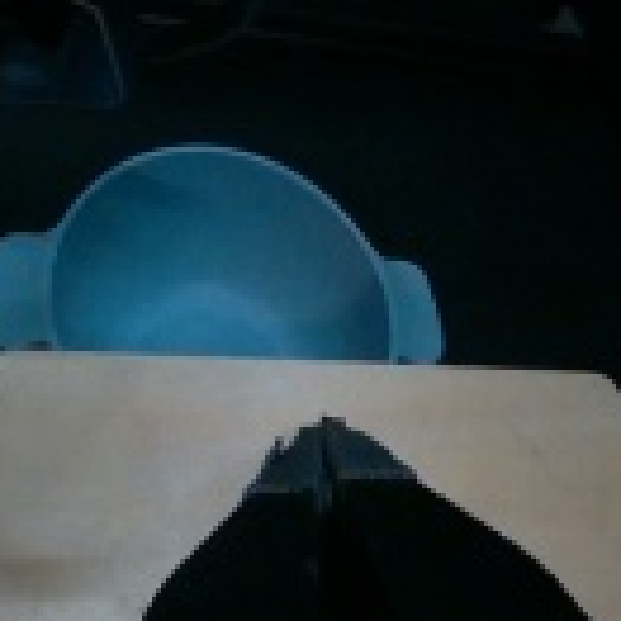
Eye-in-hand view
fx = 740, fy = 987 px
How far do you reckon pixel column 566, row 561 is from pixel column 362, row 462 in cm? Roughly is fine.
7 centimetres
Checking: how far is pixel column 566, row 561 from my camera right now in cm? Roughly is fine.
16 centimetres
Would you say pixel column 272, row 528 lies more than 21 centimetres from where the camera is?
Nope
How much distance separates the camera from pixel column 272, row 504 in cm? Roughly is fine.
11 centimetres
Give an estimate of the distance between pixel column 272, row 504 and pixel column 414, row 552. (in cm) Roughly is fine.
2 centimetres
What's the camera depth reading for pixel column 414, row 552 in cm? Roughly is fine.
9 centimetres
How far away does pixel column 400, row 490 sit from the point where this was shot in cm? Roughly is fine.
11 centimetres
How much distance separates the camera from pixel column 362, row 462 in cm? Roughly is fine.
12 centimetres
